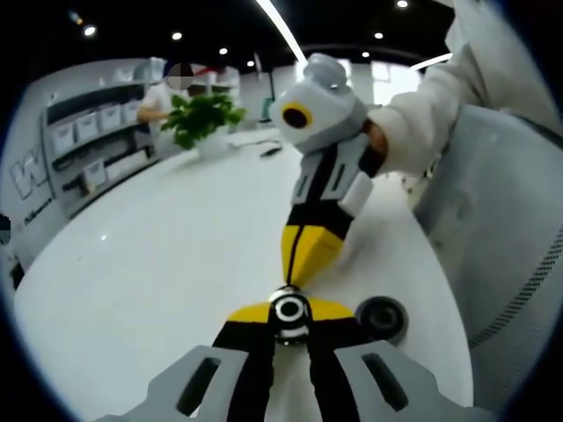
Prompt: Is pixel column 281, row 229 in excess of 22 inches from the lens? Yes or no?
Response: no

Prompt: How much distance separates the camera from pixel column 212, row 64? [inches]
Response: Pixel column 212, row 64 sits about 116 inches away.

Prompt: Pixel column 146, row 148 vs pixel column 386, row 209, which is nearer the lens?
Response: Pixel column 386, row 209, it seems.

Prompt: Find the depth of pixel column 176, row 100. [inches]
Response: Estimated at 22 inches.

Prompt: Is the distance from the camera to pixel column 421, row 141 greater than the distance to pixel column 288, row 75? Yes or no?
Response: no

Prompt: How far are pixel column 386, row 209 and pixel column 146, row 148 from each other? [inches]
Response: Looks like 117 inches.

